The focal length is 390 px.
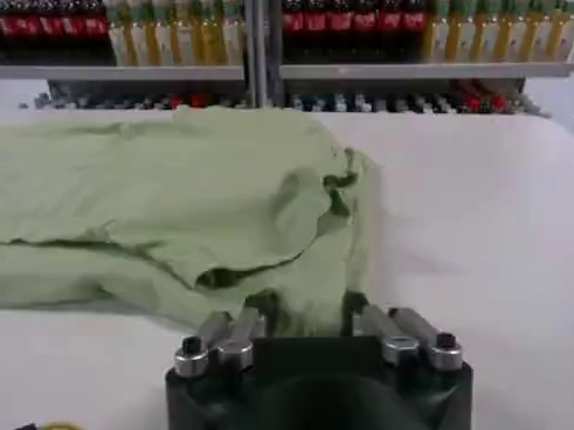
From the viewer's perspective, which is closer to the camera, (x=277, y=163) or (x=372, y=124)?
(x=277, y=163)

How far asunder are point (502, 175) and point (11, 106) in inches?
93.56

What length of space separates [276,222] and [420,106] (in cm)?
116.6

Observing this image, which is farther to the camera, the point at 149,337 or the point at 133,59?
the point at 133,59

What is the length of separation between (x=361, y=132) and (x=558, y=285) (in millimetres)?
299

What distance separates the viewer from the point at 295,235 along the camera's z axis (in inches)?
11.03

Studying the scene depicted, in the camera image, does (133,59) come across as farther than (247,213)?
Yes

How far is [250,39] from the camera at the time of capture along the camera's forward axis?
110.7 centimetres

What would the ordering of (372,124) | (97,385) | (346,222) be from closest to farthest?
(97,385)
(346,222)
(372,124)

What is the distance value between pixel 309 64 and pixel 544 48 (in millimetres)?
699

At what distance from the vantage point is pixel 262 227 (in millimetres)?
294

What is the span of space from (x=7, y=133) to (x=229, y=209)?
0.393 metres

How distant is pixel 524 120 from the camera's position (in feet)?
1.678

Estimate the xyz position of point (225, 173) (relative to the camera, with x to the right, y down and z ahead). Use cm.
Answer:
(-6.1, -4.1, 38.4)

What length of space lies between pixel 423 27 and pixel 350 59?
23.2cm

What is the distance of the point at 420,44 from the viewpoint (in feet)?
3.897

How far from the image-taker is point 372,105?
1.330 metres

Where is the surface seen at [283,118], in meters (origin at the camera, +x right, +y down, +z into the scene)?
(-0.004, -0.128, 0.520)

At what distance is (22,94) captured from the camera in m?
1.988

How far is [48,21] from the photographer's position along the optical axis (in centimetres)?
122.6

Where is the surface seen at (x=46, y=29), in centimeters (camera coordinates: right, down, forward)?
(-75.9, -58.2, 123.8)

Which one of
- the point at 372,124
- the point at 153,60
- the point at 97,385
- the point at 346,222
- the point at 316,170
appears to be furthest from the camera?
the point at 153,60

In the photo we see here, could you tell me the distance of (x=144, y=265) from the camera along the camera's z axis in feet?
0.856
